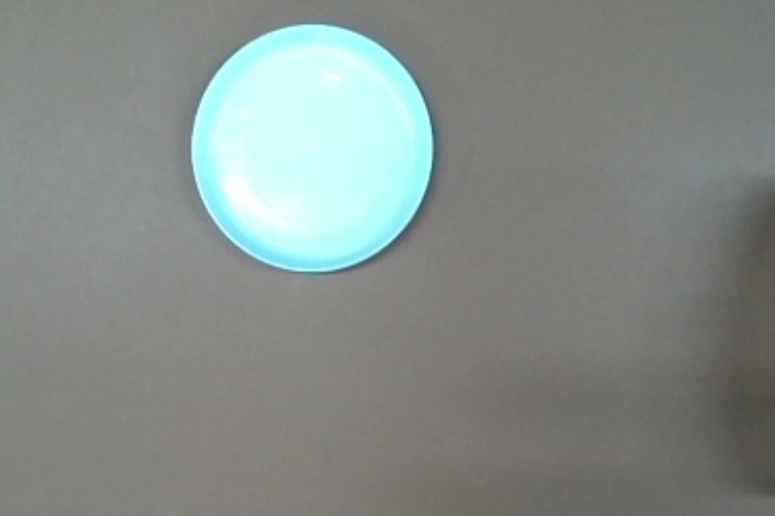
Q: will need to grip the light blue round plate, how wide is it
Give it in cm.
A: 18.7
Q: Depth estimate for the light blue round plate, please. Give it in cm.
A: 62.1
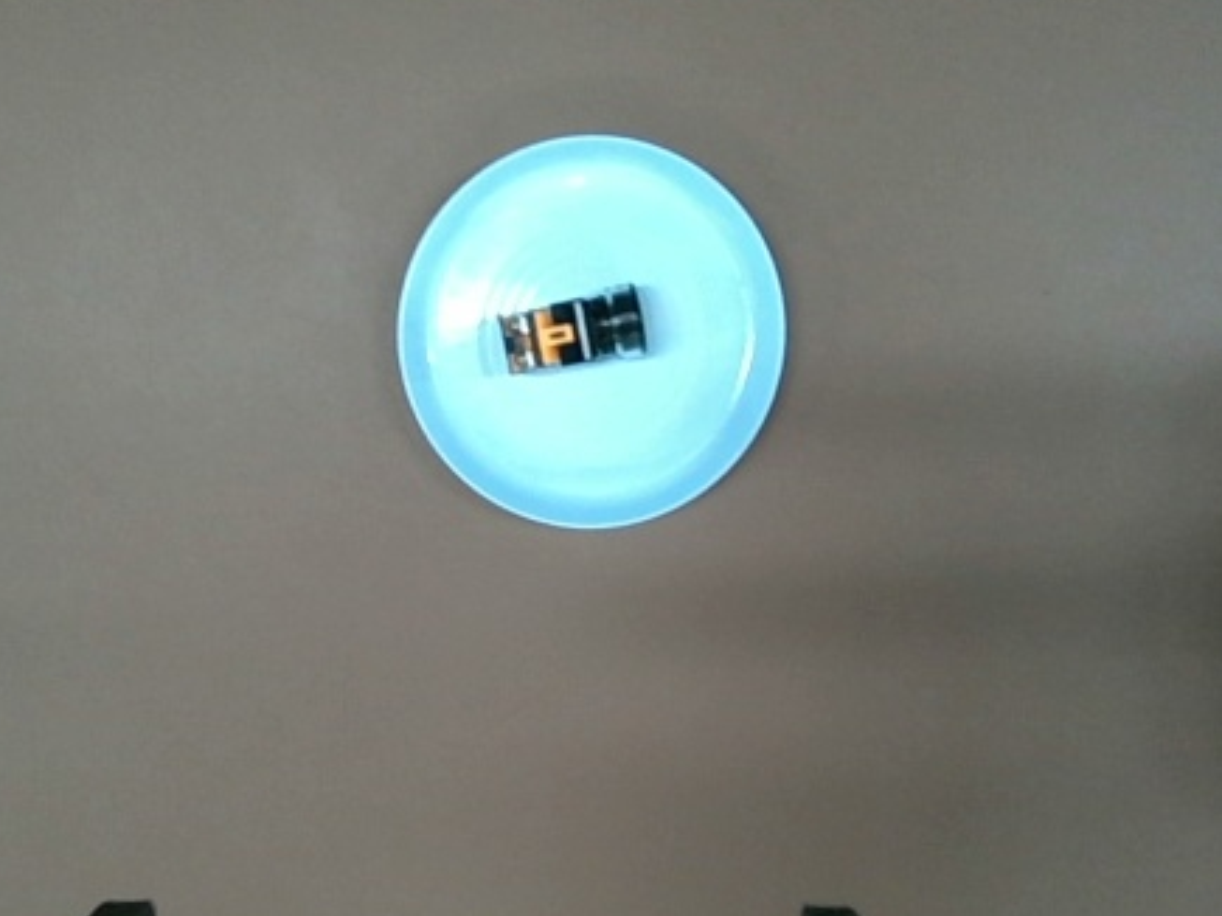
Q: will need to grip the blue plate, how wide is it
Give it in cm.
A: 18.6
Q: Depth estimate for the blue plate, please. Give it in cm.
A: 54.5
